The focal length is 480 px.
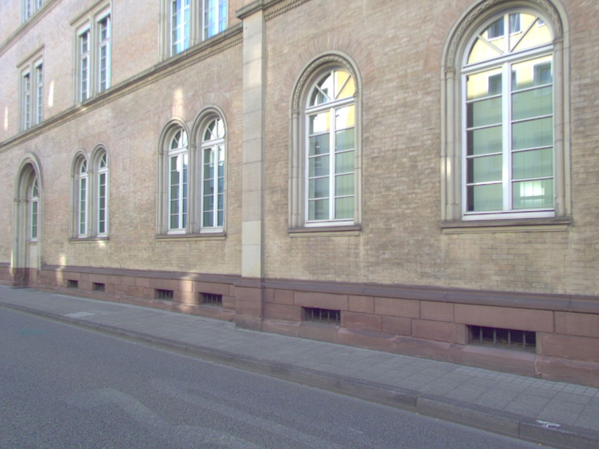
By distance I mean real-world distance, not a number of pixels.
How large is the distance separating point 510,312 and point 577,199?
1.45 m

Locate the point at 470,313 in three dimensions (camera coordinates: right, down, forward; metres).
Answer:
(2.16, 1.09, 6.14)

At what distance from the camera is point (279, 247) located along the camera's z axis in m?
8.54

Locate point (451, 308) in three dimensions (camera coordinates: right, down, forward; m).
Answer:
(1.97, 1.07, 6.30)

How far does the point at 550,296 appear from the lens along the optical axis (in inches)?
219

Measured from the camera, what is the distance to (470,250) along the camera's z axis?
245 inches

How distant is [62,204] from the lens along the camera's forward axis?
16.0m

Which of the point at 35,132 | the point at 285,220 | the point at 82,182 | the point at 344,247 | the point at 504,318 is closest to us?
the point at 504,318

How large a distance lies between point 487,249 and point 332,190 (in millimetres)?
3281

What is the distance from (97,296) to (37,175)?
813 cm

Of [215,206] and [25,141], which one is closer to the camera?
[215,206]

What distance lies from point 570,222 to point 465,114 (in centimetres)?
198

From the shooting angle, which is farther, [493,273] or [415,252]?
[415,252]

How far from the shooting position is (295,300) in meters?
8.16

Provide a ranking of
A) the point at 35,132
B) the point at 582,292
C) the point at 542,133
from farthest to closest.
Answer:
the point at 35,132
the point at 542,133
the point at 582,292

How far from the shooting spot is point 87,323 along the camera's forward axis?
10116mm

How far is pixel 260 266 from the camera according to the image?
28.7 feet

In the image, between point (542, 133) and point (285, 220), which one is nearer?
point (542, 133)

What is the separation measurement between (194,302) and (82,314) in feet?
9.58

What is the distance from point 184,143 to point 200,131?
0.80m

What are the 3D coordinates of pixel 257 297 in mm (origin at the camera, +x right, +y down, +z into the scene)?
(-766, 1287, 8649)

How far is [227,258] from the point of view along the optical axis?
9.97 m

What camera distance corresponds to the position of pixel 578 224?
542 cm
